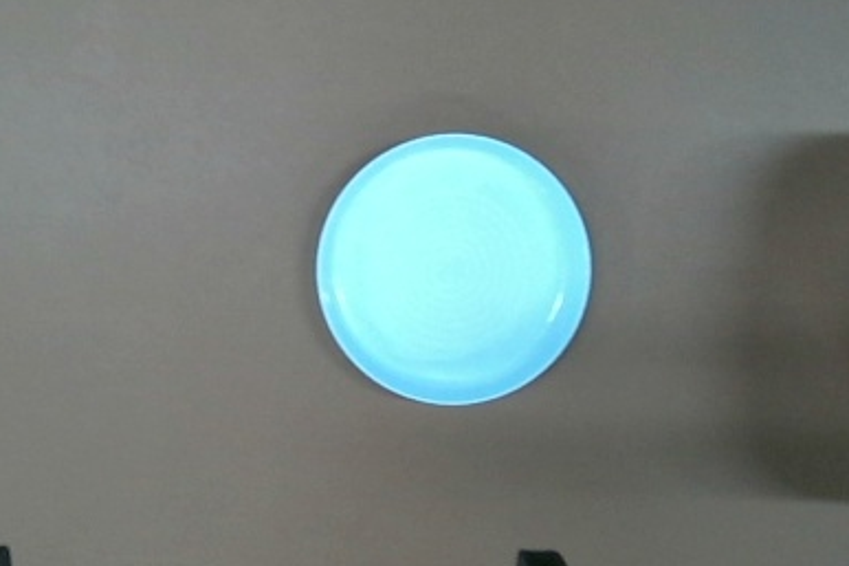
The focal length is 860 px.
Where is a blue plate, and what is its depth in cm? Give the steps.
Position in the image: (454, 267)
Opposite edges: (317, 269), (590, 269)
Size in the image = 590 - 317 = 273 px
Physical size ≈ 18.8 cm
Distance = focal length × physical size / size in the image = 860 × 18.8 / 273 = 59.2 cm
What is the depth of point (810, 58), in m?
0.59
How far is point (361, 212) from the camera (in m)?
0.60
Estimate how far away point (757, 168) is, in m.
0.59
